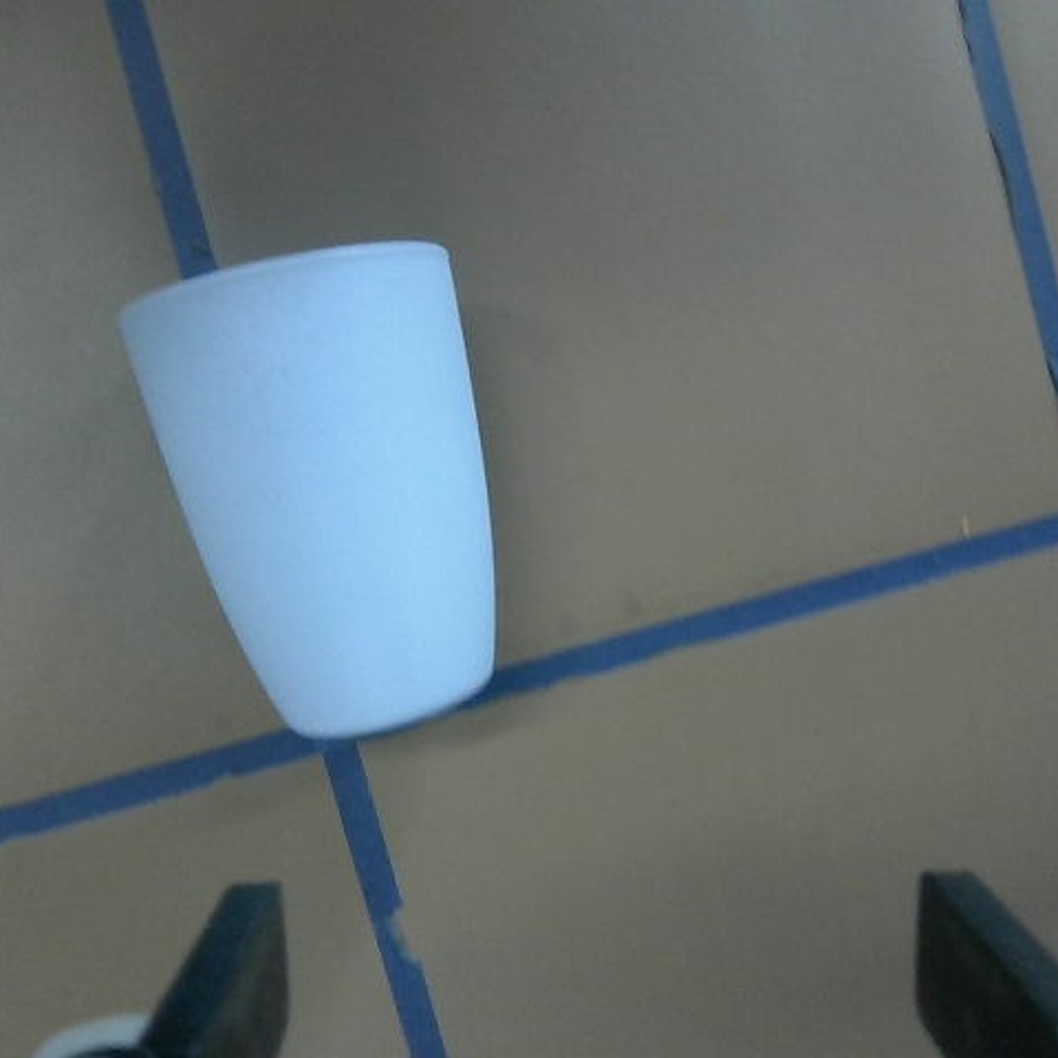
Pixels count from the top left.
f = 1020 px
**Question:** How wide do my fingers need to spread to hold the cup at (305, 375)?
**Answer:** 7.5 cm

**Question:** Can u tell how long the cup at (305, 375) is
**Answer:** 11.5 cm

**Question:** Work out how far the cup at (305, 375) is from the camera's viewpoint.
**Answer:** 23.8 cm

